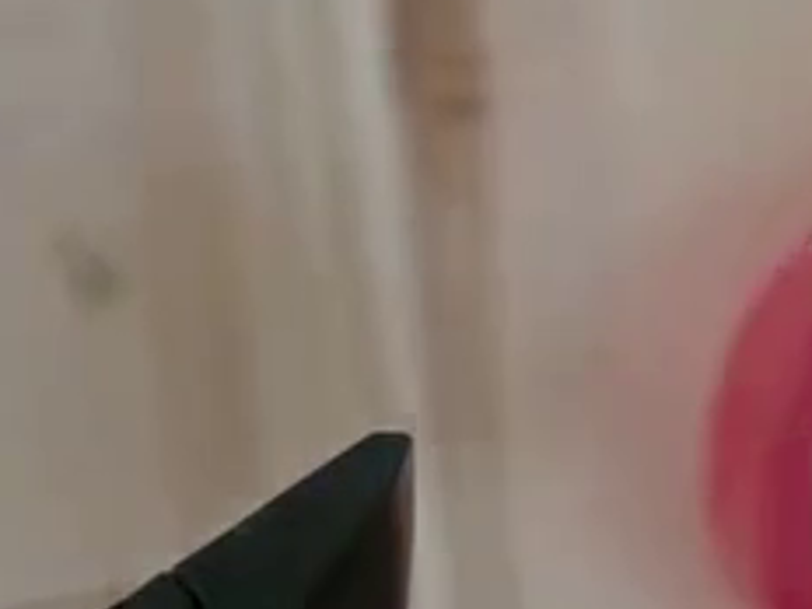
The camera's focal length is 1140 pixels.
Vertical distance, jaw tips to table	8.8 centimeters
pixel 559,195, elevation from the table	0.0 centimeters
